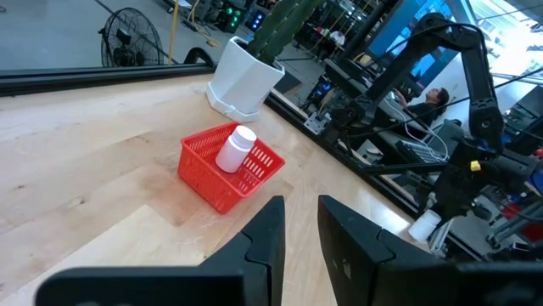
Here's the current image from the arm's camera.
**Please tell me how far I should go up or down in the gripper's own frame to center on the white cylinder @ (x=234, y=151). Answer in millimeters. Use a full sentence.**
In the gripper frame, the vertical correction needed to align with the white cylinder @ (x=234, y=151) is 82 mm down.

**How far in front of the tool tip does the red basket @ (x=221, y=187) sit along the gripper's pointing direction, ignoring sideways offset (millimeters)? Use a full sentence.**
The along-axis distance from the fingertips to the red basket @ (x=221, y=187) works out to 221 mm.

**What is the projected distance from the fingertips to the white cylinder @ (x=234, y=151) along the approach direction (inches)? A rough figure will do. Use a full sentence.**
The white cylinder @ (x=234, y=151) lies ahead of the gripper tips, along the gripper axis, by 12 in.

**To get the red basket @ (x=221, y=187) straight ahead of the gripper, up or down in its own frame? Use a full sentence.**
For pointing at the red basket @ (x=221, y=187), the required vertical shift in the gripper frame is down.

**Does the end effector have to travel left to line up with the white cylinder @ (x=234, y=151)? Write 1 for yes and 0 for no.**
1

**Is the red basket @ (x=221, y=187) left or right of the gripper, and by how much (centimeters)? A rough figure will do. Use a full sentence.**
The lateral offset of the red basket @ (x=221, y=187) from the gripper fingertips is 8 cm to the left.

